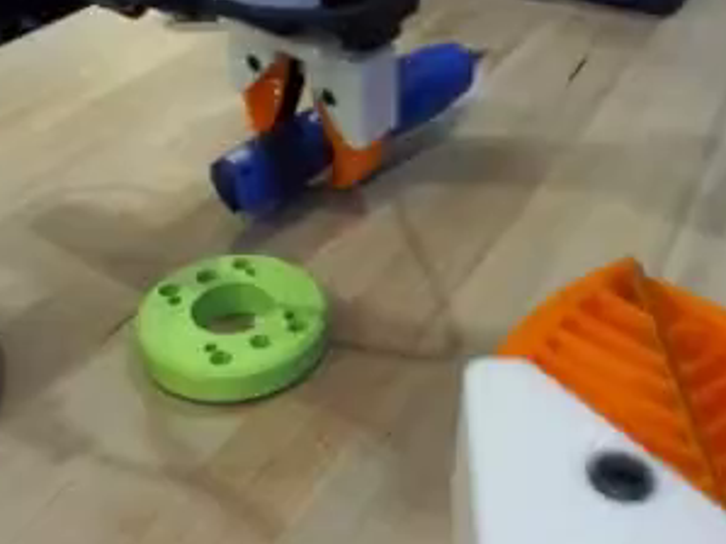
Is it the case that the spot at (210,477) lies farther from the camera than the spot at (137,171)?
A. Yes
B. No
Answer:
B
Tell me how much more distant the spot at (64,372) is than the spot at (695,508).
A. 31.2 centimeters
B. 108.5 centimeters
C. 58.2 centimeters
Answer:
A
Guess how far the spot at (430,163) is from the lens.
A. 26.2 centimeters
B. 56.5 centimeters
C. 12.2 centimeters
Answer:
B
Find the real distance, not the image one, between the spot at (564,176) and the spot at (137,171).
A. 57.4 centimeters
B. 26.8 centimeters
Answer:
B
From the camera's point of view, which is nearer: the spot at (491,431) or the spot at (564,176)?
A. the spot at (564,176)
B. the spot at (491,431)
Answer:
B
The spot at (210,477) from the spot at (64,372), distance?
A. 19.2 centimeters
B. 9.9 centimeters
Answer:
B
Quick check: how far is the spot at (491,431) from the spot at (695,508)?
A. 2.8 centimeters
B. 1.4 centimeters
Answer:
A
